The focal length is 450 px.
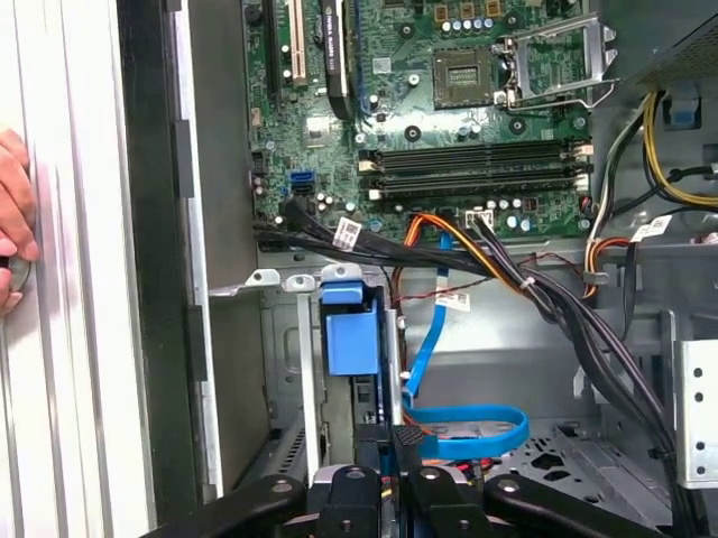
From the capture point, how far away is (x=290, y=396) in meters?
0.353

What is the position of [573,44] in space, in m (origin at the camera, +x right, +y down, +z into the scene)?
(0.154, -0.163, 0.312)

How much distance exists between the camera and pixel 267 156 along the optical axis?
13.16 inches

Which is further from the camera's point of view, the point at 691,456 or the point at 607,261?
the point at 607,261

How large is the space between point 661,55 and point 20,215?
18.11 inches

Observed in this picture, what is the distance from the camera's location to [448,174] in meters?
0.321

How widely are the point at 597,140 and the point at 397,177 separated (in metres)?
0.151

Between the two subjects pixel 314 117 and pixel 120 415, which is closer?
pixel 314 117

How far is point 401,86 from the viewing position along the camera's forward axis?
12.89 inches

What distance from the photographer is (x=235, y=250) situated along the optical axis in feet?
0.948

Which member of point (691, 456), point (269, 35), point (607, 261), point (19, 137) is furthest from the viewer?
point (19, 137)

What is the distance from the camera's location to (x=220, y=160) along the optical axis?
0.858ft

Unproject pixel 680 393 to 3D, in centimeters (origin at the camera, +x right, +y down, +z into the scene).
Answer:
(13.4, 4.9, 18.1)

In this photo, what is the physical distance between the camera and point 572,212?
1.054 ft

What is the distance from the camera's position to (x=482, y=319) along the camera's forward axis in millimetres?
346

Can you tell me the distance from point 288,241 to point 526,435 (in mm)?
178

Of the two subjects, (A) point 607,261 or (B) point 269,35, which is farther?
(B) point 269,35

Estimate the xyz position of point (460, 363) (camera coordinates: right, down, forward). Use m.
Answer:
(0.082, 0.070, 0.349)

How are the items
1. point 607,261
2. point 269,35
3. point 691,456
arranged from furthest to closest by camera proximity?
point 269,35 → point 607,261 → point 691,456

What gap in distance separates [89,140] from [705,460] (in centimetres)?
45.0

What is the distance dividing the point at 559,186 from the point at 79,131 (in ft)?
1.255

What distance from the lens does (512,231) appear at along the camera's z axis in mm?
324

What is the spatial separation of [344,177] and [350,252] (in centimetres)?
8.2
